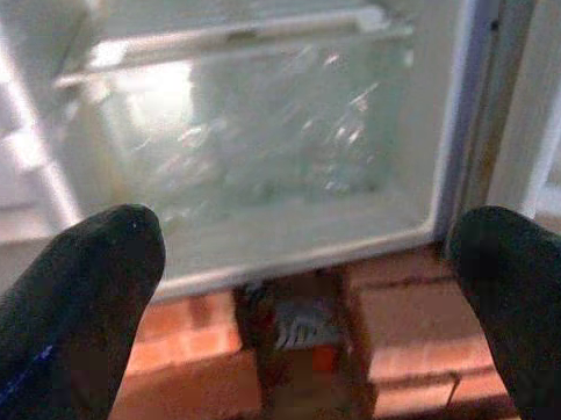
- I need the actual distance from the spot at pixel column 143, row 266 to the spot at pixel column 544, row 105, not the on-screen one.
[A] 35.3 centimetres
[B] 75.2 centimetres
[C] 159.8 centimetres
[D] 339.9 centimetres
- [A] 35.3 centimetres
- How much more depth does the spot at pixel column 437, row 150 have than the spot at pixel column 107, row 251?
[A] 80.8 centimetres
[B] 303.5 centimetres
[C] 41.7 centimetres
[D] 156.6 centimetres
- [C] 41.7 centimetres
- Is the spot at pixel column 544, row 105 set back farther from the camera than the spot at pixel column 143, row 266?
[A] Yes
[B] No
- [A] Yes
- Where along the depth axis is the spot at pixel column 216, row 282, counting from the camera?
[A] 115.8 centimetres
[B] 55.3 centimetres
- [B] 55.3 centimetres
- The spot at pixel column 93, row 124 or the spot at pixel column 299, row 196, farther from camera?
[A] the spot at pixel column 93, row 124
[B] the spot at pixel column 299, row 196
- [B] the spot at pixel column 299, row 196
